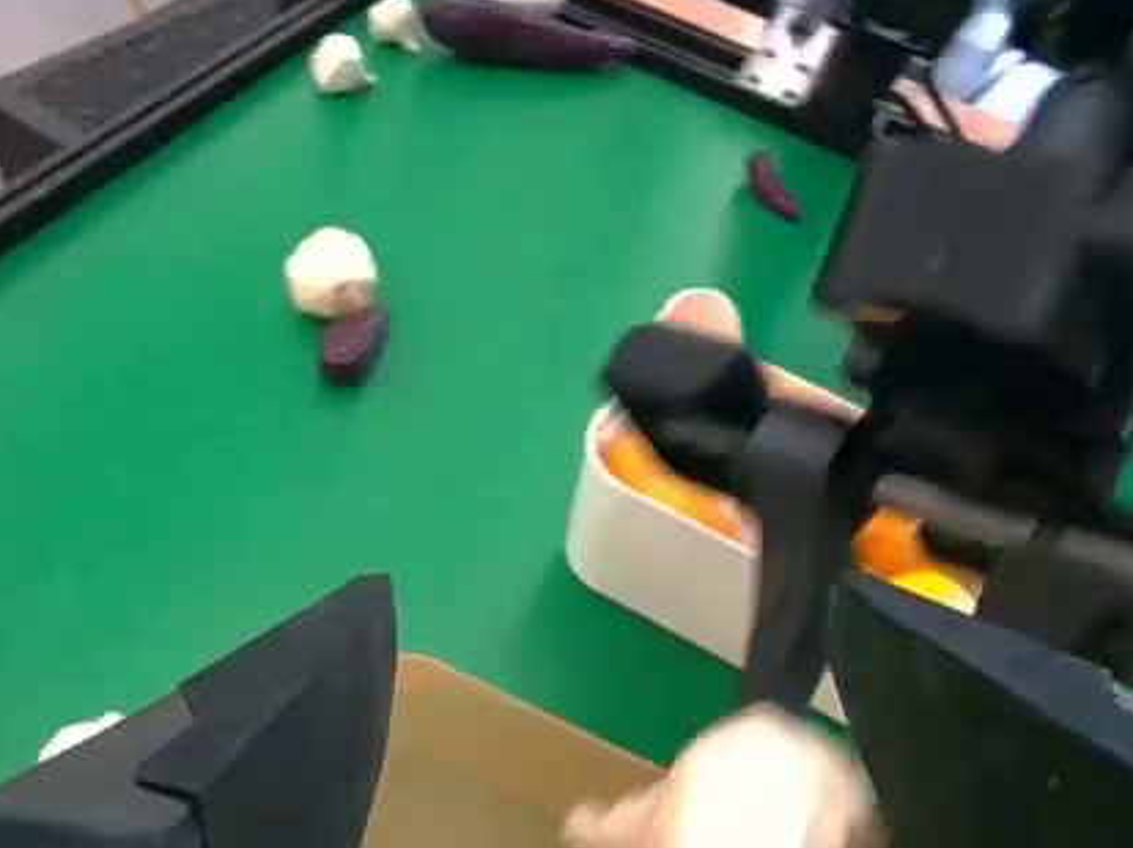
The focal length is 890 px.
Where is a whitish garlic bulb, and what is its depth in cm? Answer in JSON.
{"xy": [330, 267], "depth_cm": 45.0}
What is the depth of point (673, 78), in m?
0.705
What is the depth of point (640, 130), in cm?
65.3
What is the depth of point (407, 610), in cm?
38.1
